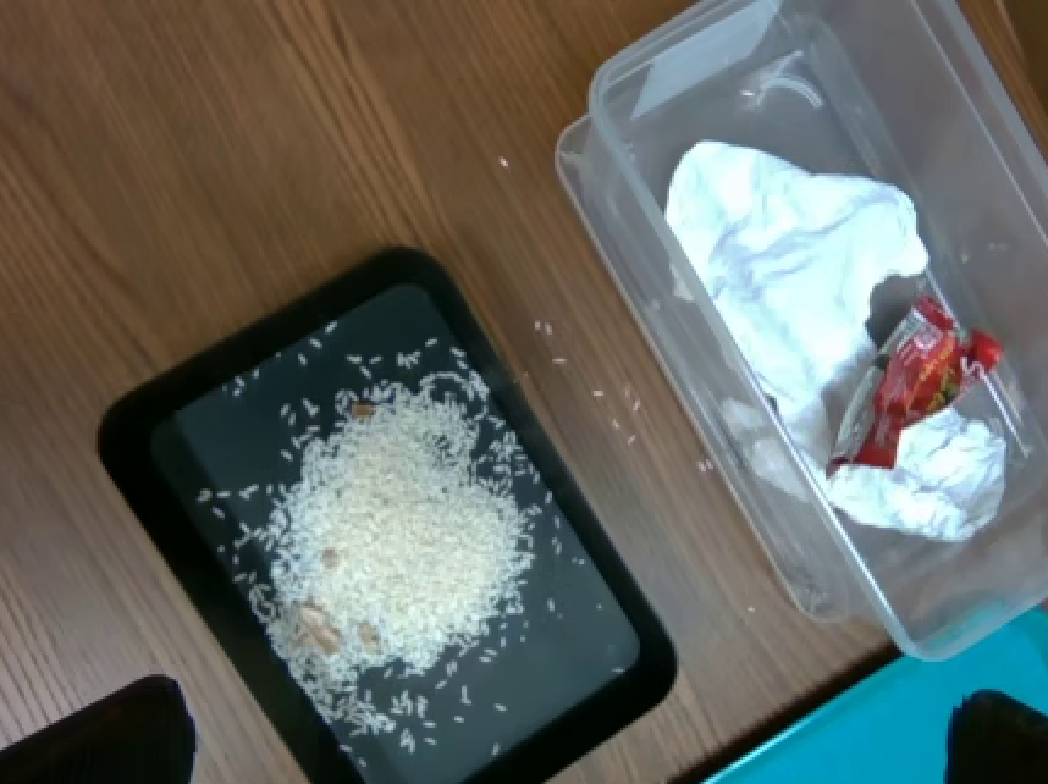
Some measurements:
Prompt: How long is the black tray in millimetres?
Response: 288 millimeters

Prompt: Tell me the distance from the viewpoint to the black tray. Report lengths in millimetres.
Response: 408 millimeters

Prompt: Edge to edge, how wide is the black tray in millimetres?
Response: 201 millimeters

